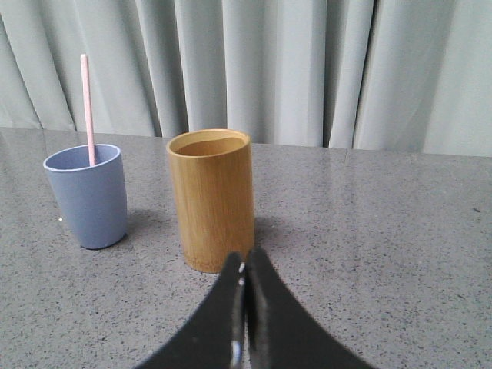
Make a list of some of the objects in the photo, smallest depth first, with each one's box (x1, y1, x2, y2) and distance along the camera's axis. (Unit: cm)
1. brown cup: [167, 129, 254, 273]; 33.4 cm
2. blue cup: [43, 144, 127, 249]; 39.6 cm
3. pink straw: [81, 54, 96, 166]; 44.3 cm
4. gray curtain: [0, 0, 492, 156]; 62.6 cm

